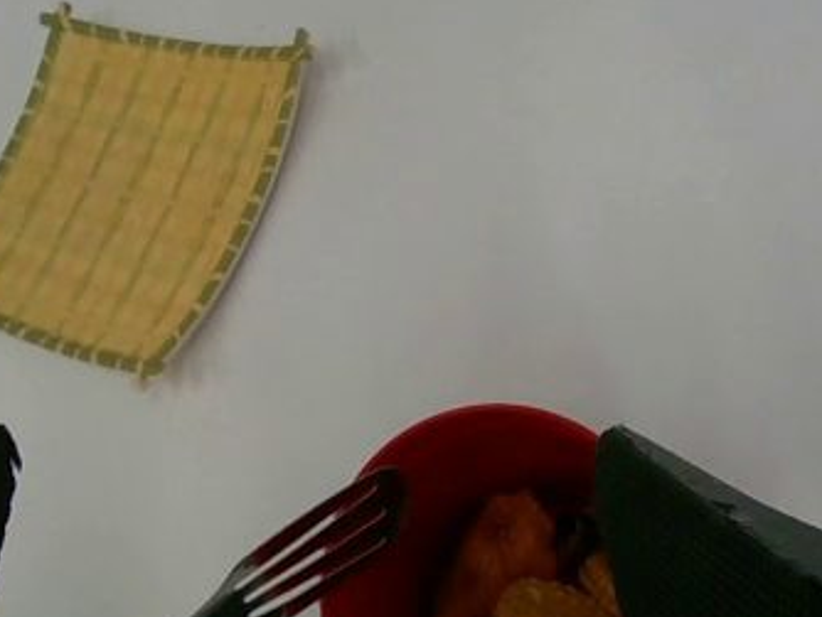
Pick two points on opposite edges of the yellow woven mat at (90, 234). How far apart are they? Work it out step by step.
True size ≈ 21.3 cm
Endpoints: (34, 342), (194, 39)
Size in pixels = √((194 - 34)² + (342 - 39)²) = 343 px
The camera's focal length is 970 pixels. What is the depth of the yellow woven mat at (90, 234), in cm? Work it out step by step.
Depth = focal length × true size / size in pixels = 970 × 21.3 / 343 = 60.2 cm
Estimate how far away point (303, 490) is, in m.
0.469
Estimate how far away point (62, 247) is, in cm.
59.1
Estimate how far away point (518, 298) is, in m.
0.461
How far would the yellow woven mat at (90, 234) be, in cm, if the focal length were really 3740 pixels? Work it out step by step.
Depth = focal length × true size / size in pixels = 3740 × 21.3 / 343 = 232.3 cm
